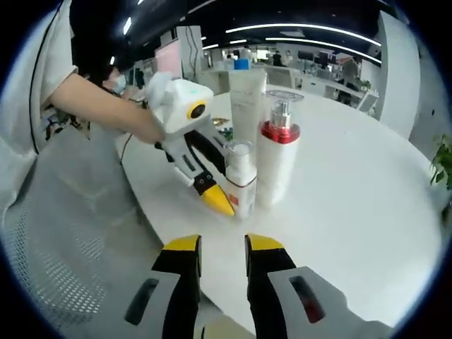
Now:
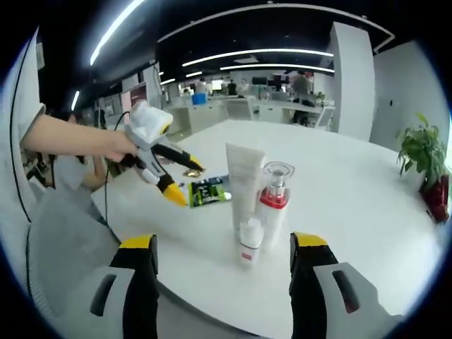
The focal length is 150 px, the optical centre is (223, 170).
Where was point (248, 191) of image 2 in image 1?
[248, 120]
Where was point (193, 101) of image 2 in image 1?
[235, 66]
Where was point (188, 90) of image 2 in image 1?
[232, 56]
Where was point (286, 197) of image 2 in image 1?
[291, 133]
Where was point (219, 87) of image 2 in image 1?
[264, 57]
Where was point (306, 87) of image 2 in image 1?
[352, 71]
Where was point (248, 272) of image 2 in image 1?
[238, 228]
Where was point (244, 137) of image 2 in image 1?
hidden
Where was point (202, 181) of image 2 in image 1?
[222, 129]
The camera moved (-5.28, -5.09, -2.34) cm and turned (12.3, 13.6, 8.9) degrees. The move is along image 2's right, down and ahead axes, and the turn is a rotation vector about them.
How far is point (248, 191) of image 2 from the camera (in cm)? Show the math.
In image 1: (248, 120)
Lens distortion: small
Corrected for the turn = (248, 120) rotated by (-12.3, -13.6, -8.9) degrees = (207, 154)
Parallax in x = 207 - 248 = -41 px
Pixels from centre = 207 - 223 = -16 px
Depth = (focal length * move right - pixels from centre * move ahead) / parallax = (150 * (-5.28) - (-16) * (-2.34)) / (-41) = (-792 - 37.44) / (-41) = -829.44 / (-41) = 20.2 cm
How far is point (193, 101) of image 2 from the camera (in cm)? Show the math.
In image 1: (235, 66)
Lens distortion: too large to triangulate
Depth by eye ~ 300.9 cm
